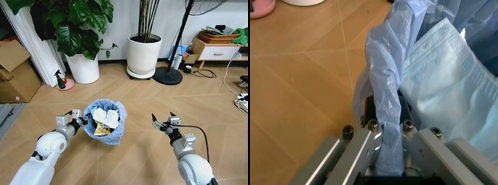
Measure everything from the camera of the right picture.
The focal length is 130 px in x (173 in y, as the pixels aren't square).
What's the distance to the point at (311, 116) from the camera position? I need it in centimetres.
46.9
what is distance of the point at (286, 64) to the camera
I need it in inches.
21.8
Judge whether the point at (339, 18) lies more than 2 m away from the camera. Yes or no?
No
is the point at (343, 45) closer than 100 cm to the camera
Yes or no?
Yes
